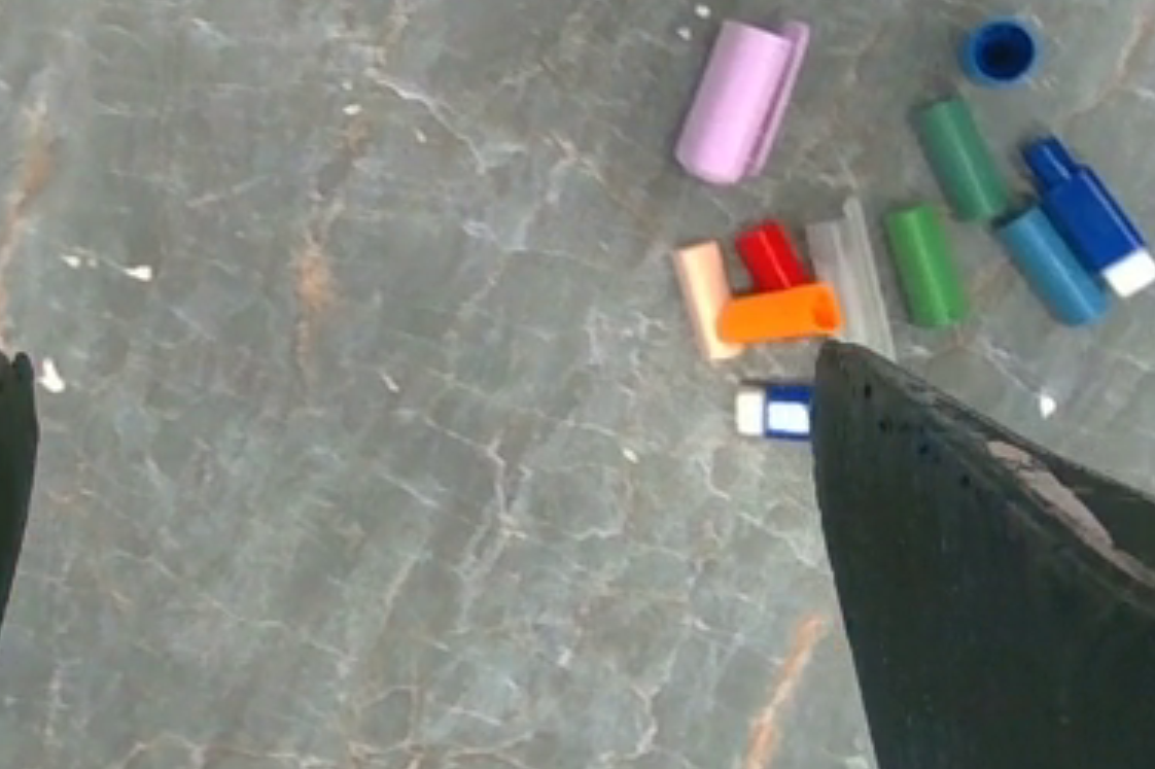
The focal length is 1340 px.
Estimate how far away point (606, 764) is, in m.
0.374
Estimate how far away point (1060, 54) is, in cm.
32.7
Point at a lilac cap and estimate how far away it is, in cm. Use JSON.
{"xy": [727, 137], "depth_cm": 33.3}
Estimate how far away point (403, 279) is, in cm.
38.3
